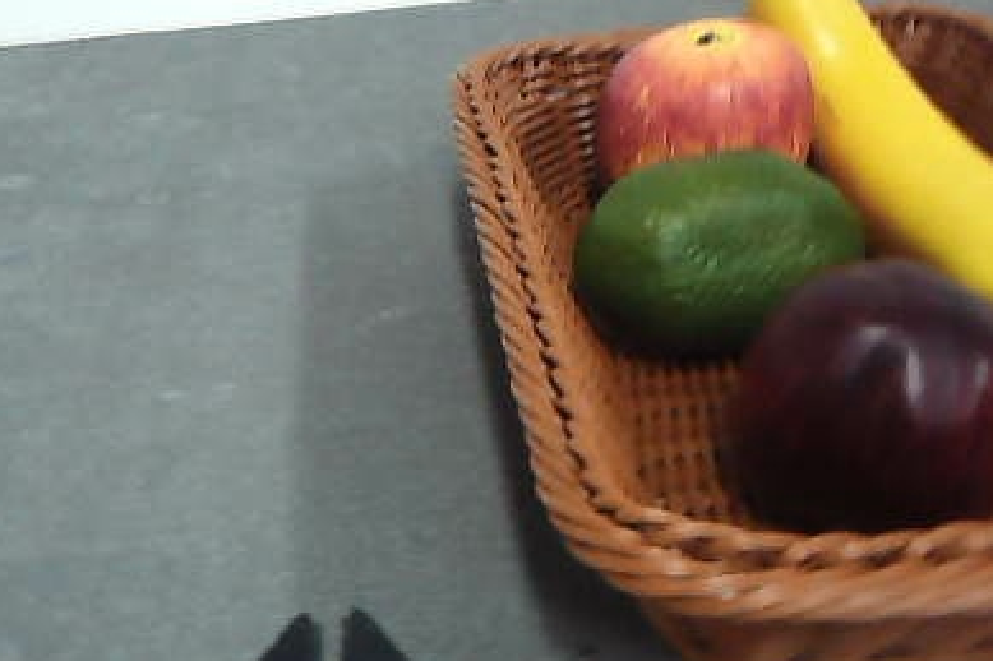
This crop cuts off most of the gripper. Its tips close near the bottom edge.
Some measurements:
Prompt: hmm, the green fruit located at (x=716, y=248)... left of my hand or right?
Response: right

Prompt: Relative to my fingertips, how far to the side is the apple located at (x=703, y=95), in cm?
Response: right: 11.3 cm

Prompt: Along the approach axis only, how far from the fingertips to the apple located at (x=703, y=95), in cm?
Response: 26.0 cm

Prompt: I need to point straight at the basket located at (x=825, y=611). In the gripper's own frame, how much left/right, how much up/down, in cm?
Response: right: 8.3 cm; down: 3.7 cm

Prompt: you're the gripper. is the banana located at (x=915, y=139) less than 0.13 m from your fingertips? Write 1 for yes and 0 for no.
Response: 0

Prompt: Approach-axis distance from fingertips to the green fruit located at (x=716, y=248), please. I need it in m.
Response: 0.201 m

